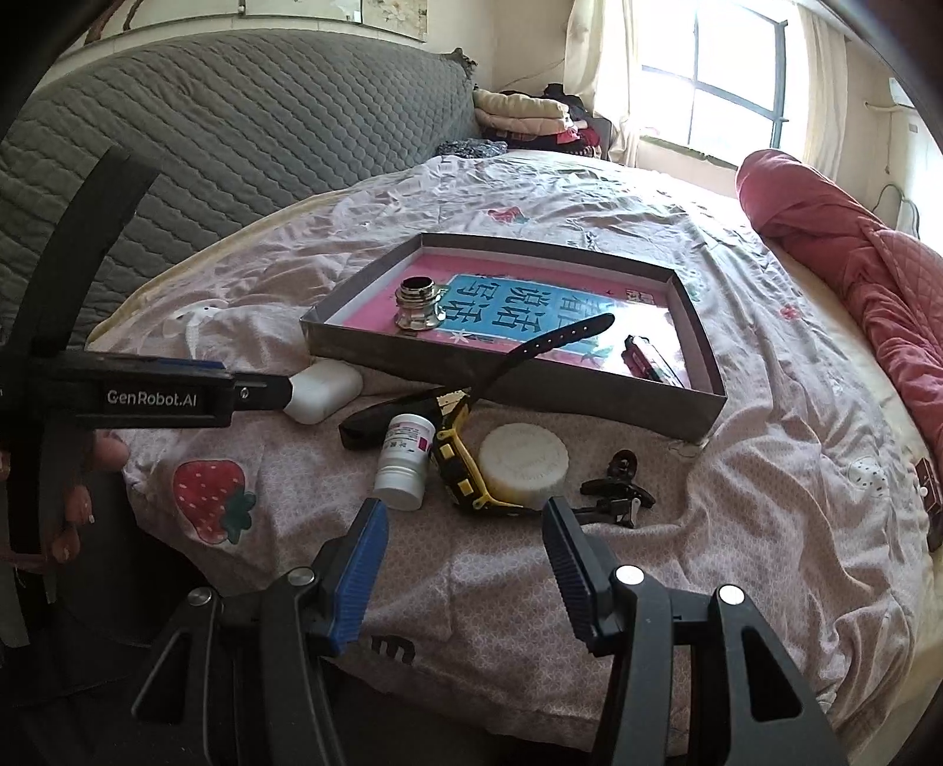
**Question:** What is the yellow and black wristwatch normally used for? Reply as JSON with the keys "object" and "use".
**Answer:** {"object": "wristwatch", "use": "telling the time"}

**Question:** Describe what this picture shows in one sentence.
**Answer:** Two robotic grippers are at a bed with a patterned sheet, where a shallow open box and several small items are laid out.

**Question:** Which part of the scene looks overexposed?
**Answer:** The window

**Question:** how long is the thing, the white pill bottle at (404, 460)
I need it in millimetres.
**Answer:** 51 mm

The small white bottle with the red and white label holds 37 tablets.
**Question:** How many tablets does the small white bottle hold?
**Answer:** 37 tablets

